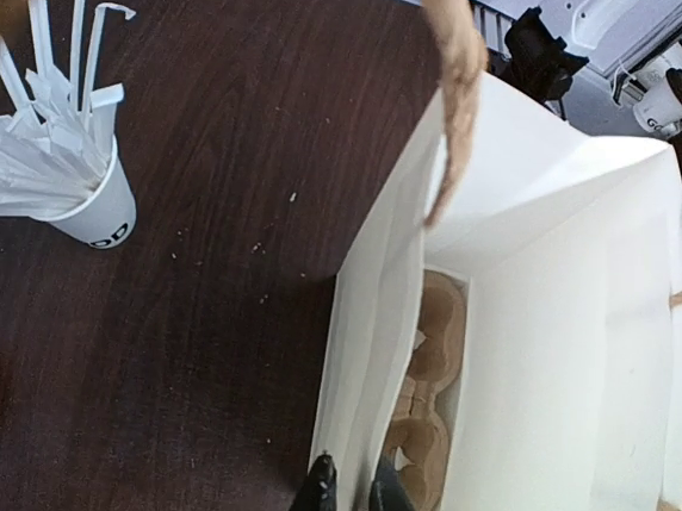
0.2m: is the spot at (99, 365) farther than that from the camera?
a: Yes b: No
a
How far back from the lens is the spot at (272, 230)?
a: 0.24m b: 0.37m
b
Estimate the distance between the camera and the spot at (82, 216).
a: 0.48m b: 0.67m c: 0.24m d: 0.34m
c
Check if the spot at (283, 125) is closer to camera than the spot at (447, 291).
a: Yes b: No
b
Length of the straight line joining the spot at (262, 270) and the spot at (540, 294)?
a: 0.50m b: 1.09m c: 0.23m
c
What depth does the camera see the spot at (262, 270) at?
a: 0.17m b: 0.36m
b
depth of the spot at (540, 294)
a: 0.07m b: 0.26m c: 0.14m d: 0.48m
b
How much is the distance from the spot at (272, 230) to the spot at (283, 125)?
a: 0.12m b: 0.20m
a
